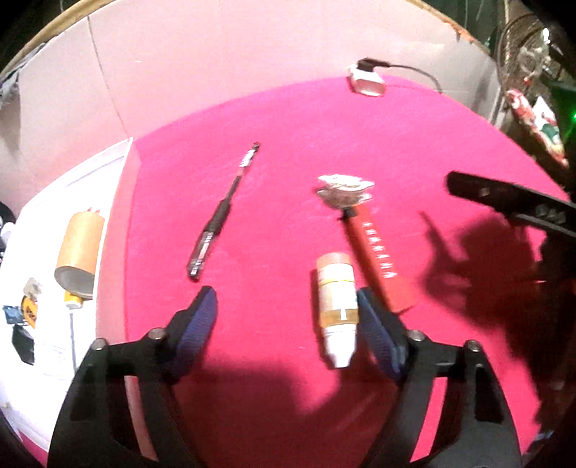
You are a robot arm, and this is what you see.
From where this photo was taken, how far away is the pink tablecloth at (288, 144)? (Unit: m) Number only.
0.219
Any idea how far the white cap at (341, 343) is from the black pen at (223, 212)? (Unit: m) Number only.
0.119
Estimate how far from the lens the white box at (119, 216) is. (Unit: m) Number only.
0.147
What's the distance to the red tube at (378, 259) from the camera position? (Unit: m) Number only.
0.124
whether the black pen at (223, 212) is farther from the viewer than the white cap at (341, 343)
Yes.
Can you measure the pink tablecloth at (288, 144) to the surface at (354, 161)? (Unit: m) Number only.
0.071
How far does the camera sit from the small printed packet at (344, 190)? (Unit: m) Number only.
0.153
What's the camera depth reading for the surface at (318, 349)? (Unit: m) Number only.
0.109
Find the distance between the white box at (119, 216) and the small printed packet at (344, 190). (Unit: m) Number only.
0.181
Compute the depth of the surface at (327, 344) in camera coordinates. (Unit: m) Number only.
0.097
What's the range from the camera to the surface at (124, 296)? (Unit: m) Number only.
0.128
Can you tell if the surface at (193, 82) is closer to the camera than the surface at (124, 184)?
No.
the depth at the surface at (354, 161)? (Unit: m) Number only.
0.197
